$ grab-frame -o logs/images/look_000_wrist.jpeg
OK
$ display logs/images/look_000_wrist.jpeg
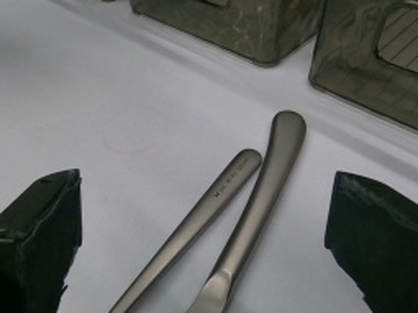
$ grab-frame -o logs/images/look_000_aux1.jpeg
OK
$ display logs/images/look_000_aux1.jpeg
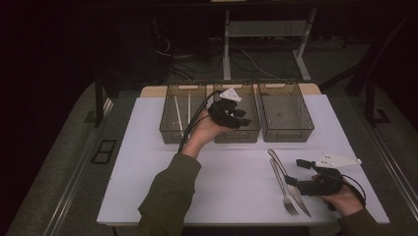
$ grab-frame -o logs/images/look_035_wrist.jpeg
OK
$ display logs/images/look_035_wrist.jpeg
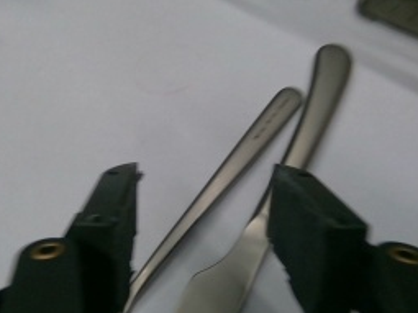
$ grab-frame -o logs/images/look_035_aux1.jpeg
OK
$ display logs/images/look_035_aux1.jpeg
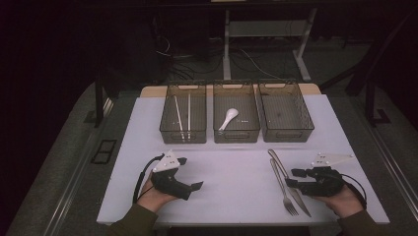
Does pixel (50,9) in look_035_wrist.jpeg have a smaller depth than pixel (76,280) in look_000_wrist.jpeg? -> no
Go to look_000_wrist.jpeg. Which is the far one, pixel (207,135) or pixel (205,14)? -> pixel (205,14)
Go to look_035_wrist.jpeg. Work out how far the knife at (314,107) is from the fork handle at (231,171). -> 4.9 centimeters
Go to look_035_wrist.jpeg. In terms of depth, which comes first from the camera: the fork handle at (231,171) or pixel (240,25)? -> the fork handle at (231,171)
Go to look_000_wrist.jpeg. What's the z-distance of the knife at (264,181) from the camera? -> 17.4 centimeters
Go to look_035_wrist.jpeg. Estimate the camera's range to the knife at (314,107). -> 17.3 centimeters
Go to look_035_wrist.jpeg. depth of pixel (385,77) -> 18.4 centimeters
